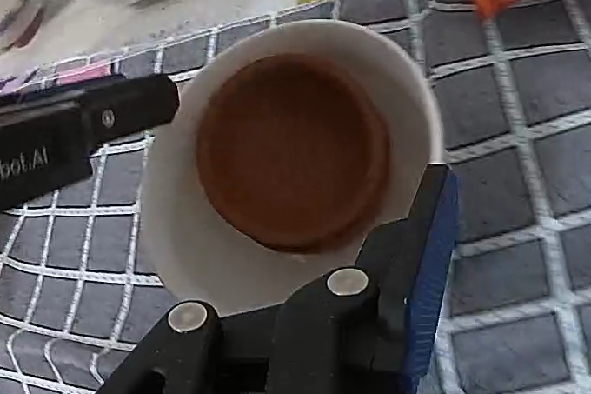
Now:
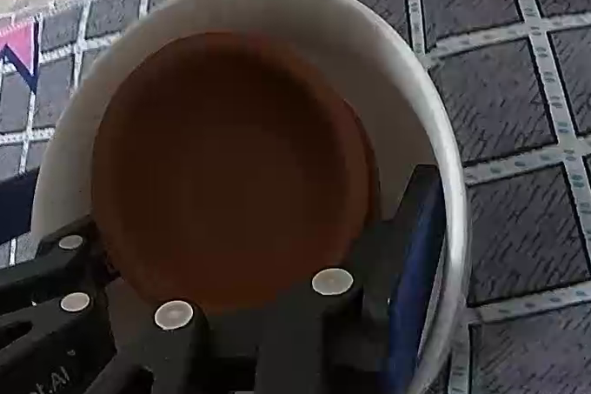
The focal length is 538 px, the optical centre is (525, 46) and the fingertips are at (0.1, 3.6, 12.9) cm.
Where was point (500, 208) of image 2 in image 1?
[474, 177]
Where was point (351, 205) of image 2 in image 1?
[372, 171]
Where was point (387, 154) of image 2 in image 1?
[399, 140]
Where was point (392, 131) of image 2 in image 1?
[403, 125]
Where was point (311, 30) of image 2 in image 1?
[351, 54]
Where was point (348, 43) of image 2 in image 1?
[377, 62]
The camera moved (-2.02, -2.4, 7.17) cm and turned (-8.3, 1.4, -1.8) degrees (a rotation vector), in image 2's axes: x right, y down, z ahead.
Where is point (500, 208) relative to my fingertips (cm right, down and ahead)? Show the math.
Same point in image 1: (474, 177)
Lens distortion: small
With the camera's turn undone = (474, 177) rotated by (8.3, -1.4, 1.8) degrees = (459, 95)
Disparity in y = 95 - 208 = -113 px
Pixels from centre = 95 - 46 = 49 px
Depth = (focal length * move down - pixels from centre * move ahead) / disparity = (538 * (-2.4) - 49 * 7.17) / (-113) = (-1291.2 - 351.33) / (-113) = -1642.53 / (-113) = 14.5 cm
Right of the camera = (x - centre x) * depth / focal length = (500 - 525) * 14.5 / 538 = -0.7 cm
Down from the camera = (y - centre y) * depth / focal length = (208 - 46) * 14.5 / 538 = 4.4 cm
From the fingertips = (right, down, depth) - fingertips = (-0.7, 4.4, 14.5) - (0.1, 3.6, 12.9) = (-0.8, 0.8, 1.6) cm
Between the fingers? maybe
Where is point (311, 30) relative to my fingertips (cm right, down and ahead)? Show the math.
Same point in image 1: (351, 54)
Lens distortion: large, but it mostly cancels out here
With the camera's turn undone = (351, 54) rotated by (8.3, -1.4, 1.8) degrees = (336, -30)
Disparity in y = -30 - 30 = -60 px
Pixels from centre = -30 - 46 = -76 px
Depth = (focal length * move down - pixels from centre * move ahead) / disparity = (538 * (-2.4) - (-76) * 7.17) / (-60) = (-1291.2 - (-544.92)) / (-60) = -746.28 / (-60) = 12.4 cm
Right of the camera: about -5.2 cm
Down from the camera: about -0.4 cm
From the fingertips = (right, down, depth) - fingertips = (-5.2, -0.4, 12.4) - (0.1, 3.6, 12.9) = (-5.3, -4.0, -0.5) cm
Between the fingers? no
